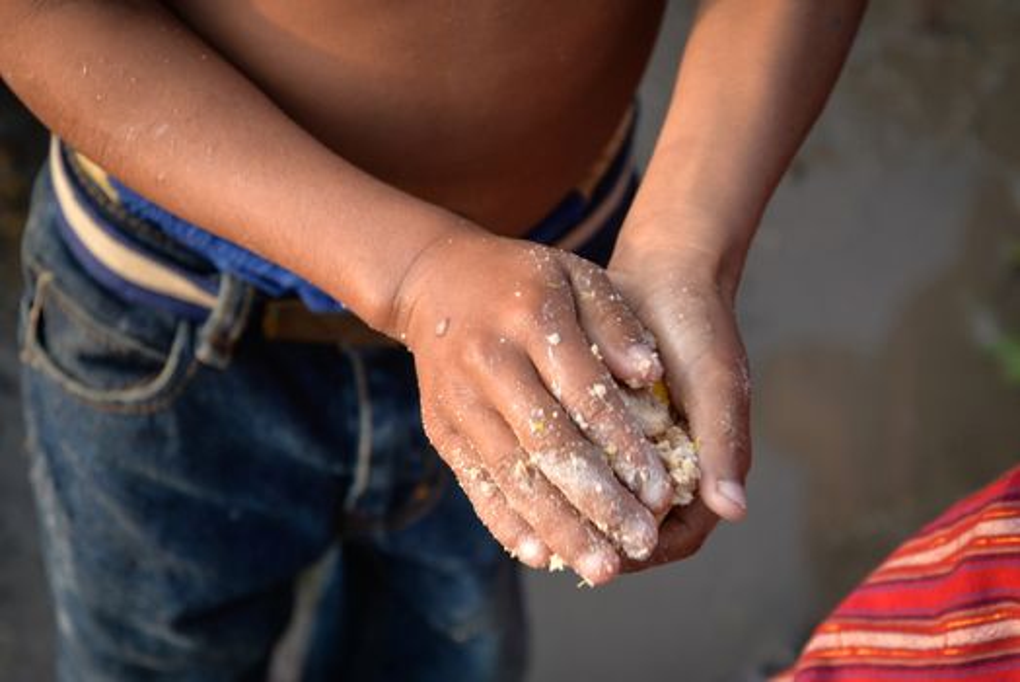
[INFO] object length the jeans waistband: 261 mm
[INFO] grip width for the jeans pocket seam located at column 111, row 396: 78 mm
